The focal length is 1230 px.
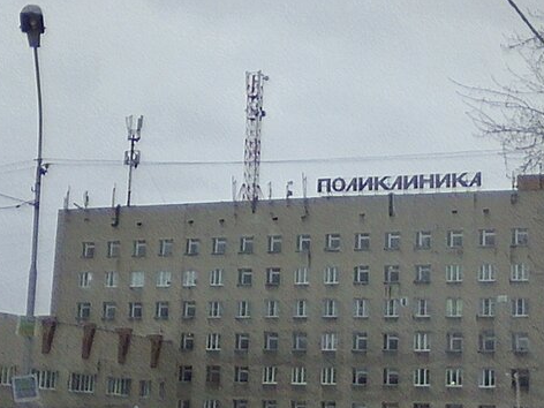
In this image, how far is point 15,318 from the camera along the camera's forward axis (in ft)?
220

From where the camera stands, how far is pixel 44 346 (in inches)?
2835

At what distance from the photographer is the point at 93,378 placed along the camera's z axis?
7673 cm

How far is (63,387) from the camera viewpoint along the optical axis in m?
73.6

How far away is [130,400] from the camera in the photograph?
81.3 m

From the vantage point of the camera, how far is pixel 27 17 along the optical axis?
21.9m

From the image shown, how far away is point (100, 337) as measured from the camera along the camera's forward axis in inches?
3106
